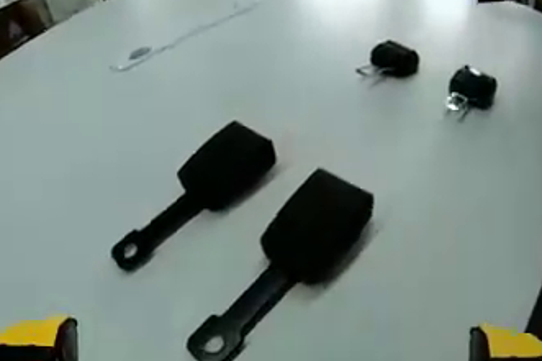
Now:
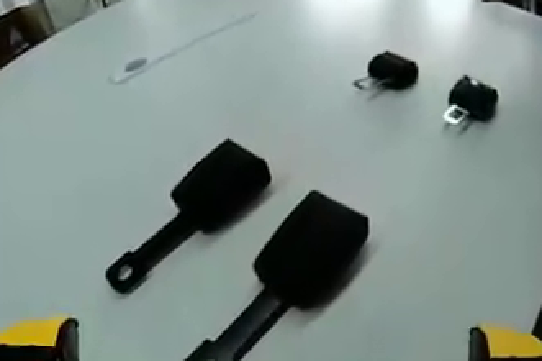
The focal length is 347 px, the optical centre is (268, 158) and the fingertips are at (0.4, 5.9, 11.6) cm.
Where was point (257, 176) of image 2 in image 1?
[263, 156]
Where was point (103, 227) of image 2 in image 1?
[107, 209]
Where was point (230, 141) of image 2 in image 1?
[236, 123]
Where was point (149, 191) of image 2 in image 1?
[154, 172]
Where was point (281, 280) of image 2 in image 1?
[287, 256]
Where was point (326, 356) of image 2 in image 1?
[333, 332]
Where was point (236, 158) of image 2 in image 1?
[242, 138]
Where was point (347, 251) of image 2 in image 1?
[353, 228]
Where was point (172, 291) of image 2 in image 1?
[178, 268]
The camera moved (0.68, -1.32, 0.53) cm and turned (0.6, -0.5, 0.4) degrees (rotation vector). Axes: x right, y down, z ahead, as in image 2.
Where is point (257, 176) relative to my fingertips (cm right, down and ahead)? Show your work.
In image 1: (263, 156)
Lens distortion: small
Without the rotation = (263, 156) rotated by (-0.6, 0.5, -0.4) degrees = (266, 160)
Shift in y = 160 - 176 = -16 px
Pixels from centre = 160 - 158 = 2 px
Depth = (focal length * move down - pixels from centre * move ahead) / shift = (347 * (-1.32) - 2 * 0.53) / (-16) = (-458.04 - 1.06) / (-16) = -459.1 / (-16) = 28.7 cm
Right of the camera = (x - centre x) * depth / focal length = (257 - 268) * 28.7 / 347 = -0.9 cm
Down from the camera = (y - centre y) * depth / focal length = (176 - 158) * 28.7 / 347 = 1.5 cm
From the fingertips = (right, down, depth) - fingertips = (-0.9, 1.5, 28.7) - (0.4, 5.9, 11.6) = (-1.3, -4.4, 17.1) cm
If I closed now, would that point be between the fingertips? no
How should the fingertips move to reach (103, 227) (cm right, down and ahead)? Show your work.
In image 1: (107, 209)
Lens distortion: too large to triangulate
Estimated depth: about 29.0 cm
Right of the camera: about -15.2 cm
Down from the camera: about 6.3 cm
From the fingertips = (right, down, depth) - fingertips = (-15.2, 6.3, 29.0) - (0.4, 5.9, 11.6) = (-15.6, 0.4, 17.4) cm
If I closed now, would that point be between the fingertips? no
